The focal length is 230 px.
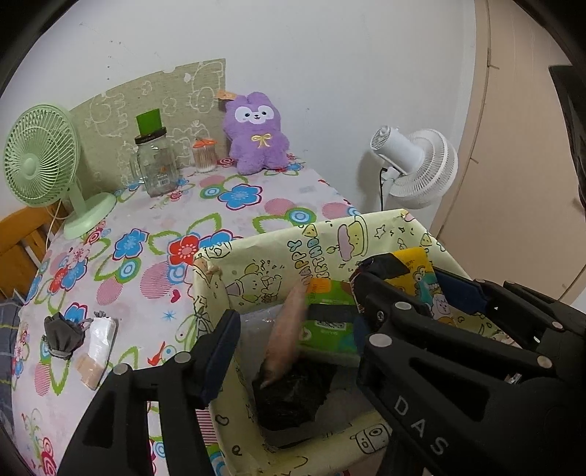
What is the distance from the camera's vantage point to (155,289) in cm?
24.5

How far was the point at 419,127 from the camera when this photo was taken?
70.7 cm

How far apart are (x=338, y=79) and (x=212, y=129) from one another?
386 mm

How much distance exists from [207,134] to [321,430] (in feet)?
2.054

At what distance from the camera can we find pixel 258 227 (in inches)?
13.01

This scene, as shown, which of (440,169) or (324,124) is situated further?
(324,124)

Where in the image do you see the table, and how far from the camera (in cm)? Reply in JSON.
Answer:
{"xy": [205, 205], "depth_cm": 37.7}

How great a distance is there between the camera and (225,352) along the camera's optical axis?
0.084 meters

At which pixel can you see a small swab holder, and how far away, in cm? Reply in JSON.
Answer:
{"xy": [203, 156], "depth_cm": 45.5}

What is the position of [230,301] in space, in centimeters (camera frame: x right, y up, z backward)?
(-5.7, -4.0, -19.1)

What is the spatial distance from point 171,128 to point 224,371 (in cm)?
58.7

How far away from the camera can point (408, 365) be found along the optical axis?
4.9 cm

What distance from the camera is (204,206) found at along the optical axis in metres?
0.375

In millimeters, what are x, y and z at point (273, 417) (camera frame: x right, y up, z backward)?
(-14, -100, -114)

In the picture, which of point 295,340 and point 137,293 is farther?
point 137,293

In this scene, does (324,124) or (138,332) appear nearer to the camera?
(138,332)

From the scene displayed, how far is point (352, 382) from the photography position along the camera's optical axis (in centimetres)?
16.9

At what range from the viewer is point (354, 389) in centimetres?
16.5

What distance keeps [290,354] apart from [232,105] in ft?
1.733
